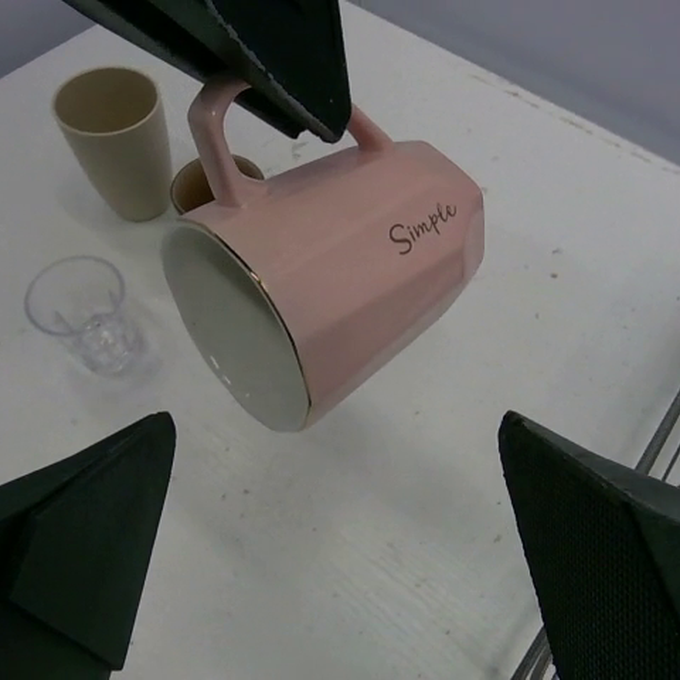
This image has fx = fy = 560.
If the cream-beige mug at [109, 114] were slid straight up to the top edge of the photo, would it still be in the left half? Answer: Yes
Scanning the camera image from right to left, does the cream-beige mug show up earlier than the gripper? Answer: No
